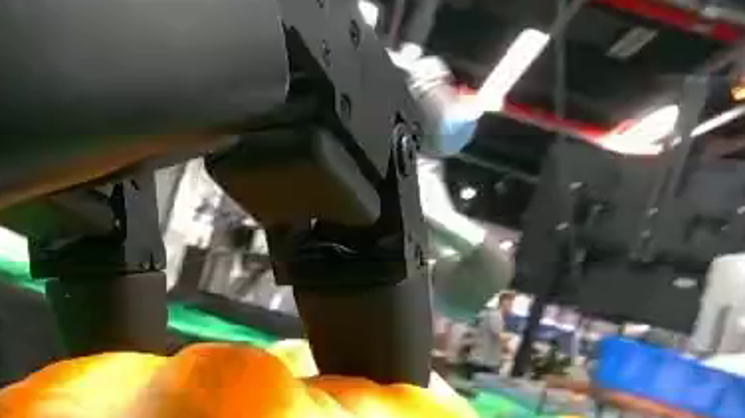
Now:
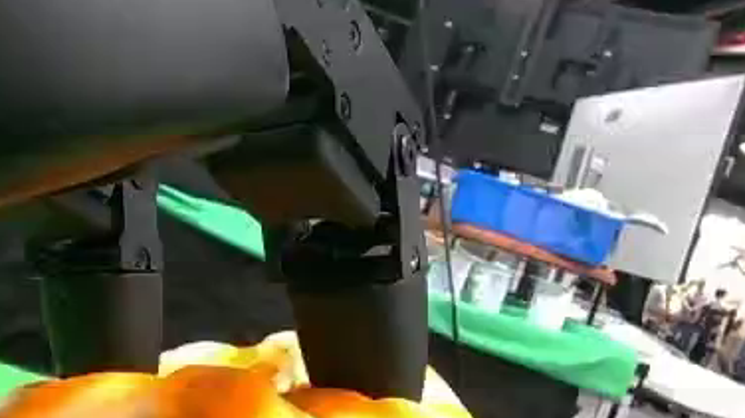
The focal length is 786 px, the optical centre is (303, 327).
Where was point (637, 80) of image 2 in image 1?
out of view
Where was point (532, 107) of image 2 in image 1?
[664, 263]
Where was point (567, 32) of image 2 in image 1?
[698, 190]
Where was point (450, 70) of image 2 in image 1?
[578, 228]
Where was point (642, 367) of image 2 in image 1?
out of view
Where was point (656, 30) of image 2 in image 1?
out of view
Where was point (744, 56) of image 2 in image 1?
out of view
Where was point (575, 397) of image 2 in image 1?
out of view
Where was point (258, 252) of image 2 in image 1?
out of view
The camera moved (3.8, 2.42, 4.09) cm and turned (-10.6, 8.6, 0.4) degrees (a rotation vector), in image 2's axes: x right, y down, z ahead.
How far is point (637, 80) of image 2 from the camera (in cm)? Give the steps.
Same point in image 1: out of view, so can't triangulate
Estimated depth ≈ 216.5 cm
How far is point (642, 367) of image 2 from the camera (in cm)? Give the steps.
Same point in image 1: out of view, so can't triangulate
Estimated depth ≈ 101.9 cm
